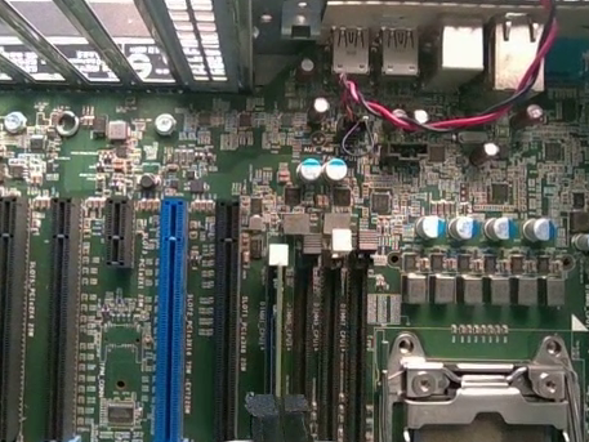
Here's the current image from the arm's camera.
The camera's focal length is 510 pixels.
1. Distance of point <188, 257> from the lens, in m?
Estimated at 0.192 metres.
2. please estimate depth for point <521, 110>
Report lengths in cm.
19.8 centimetres from the camera.
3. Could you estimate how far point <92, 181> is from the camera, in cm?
19.1 centimetres, roughly.
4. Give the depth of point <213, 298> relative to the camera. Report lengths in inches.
7.6 inches, roughly.
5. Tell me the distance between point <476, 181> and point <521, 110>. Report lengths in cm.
I get 3.1 centimetres.
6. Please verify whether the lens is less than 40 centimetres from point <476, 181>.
yes
